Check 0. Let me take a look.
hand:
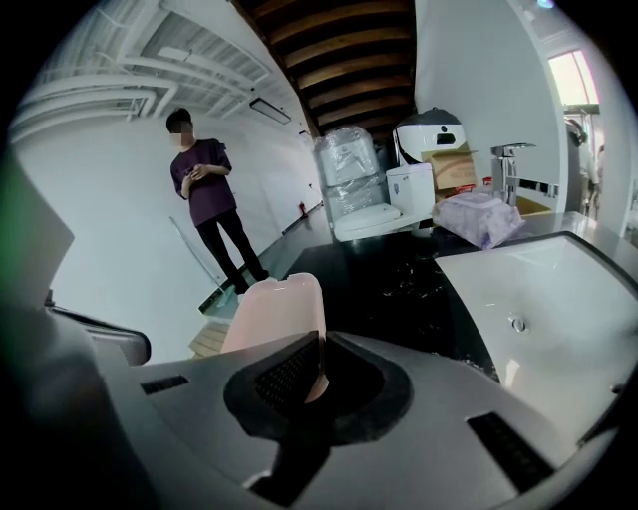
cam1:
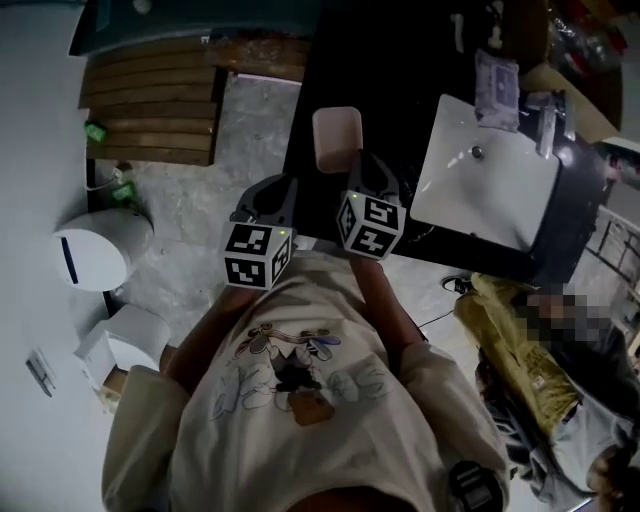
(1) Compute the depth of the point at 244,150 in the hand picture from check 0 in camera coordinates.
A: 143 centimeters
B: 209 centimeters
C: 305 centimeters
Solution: B
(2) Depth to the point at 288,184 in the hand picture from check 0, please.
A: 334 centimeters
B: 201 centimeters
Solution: A
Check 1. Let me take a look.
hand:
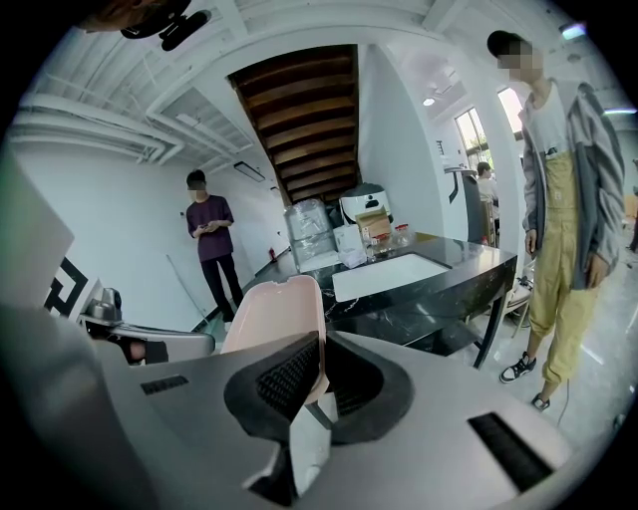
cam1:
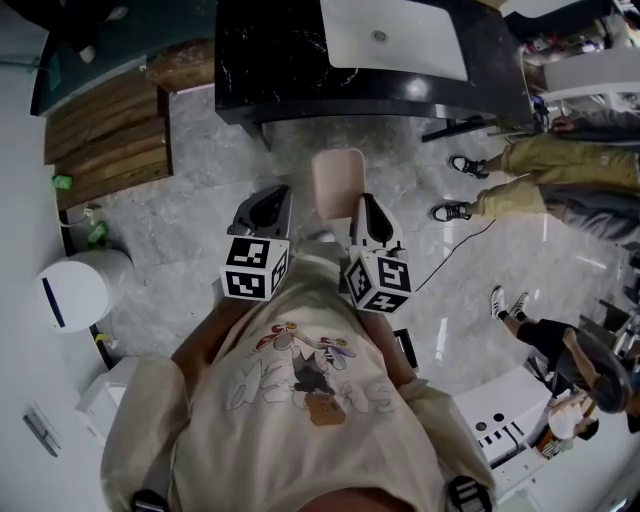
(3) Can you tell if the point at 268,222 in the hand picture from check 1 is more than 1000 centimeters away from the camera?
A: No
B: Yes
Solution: A
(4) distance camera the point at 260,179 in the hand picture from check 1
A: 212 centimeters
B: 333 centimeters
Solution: B
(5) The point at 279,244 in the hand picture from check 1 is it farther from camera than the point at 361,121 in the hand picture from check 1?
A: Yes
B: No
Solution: A
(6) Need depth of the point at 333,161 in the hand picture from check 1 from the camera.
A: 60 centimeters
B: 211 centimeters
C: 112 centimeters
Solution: B
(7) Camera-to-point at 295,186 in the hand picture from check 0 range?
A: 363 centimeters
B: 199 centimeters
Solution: A
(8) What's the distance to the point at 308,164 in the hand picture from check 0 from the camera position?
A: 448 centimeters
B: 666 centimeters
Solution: A
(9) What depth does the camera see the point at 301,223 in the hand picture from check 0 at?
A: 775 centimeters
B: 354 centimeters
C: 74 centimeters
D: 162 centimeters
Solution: B
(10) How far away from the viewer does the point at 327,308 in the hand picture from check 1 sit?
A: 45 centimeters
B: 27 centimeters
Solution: A
